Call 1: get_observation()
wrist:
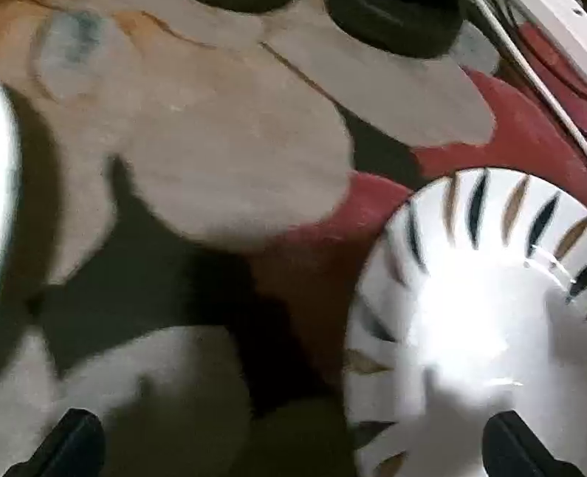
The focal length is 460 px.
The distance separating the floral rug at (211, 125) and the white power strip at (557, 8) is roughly 35 centimeters.
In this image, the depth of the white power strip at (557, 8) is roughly 33 centimeters.
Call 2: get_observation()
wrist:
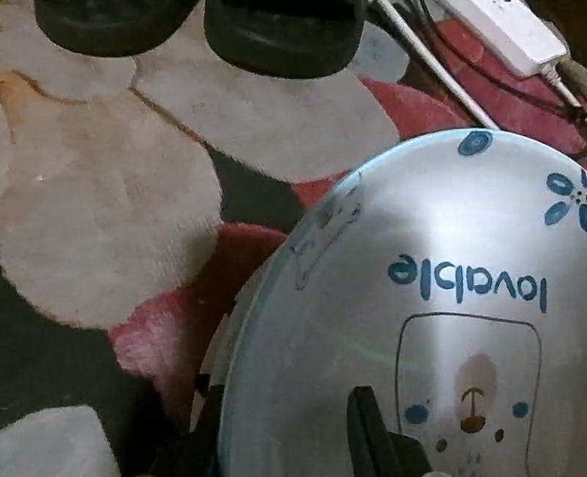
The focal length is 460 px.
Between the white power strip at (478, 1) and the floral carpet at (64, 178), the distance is 34 centimeters.
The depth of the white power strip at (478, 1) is 32 centimeters.
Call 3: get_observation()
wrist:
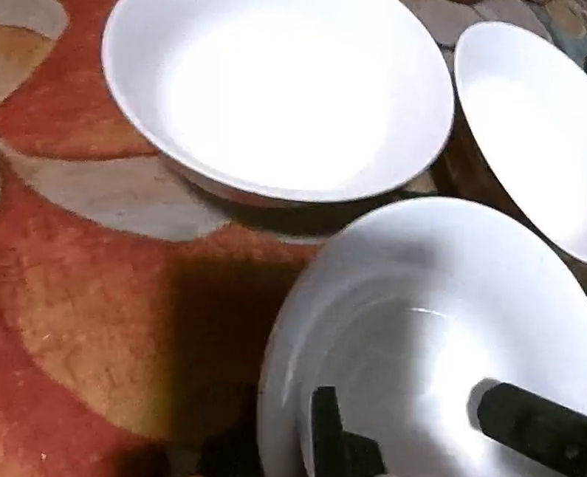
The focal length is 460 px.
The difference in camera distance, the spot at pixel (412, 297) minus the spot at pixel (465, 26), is -10 centimeters.
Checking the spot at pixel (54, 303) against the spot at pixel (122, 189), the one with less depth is the spot at pixel (54, 303).
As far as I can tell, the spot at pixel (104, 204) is 15 centimeters from the camera.
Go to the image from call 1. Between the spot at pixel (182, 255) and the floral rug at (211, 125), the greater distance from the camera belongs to the floral rug at (211, 125).
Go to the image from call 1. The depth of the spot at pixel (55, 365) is 15 centimeters.
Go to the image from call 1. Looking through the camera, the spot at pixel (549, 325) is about 21 centimeters away.
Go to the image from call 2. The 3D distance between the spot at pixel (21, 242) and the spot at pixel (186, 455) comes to 14 centimeters.
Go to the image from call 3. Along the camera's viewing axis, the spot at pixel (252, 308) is 15 centimeters out.
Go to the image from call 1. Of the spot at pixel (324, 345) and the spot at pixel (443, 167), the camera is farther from the spot at pixel (443, 167).
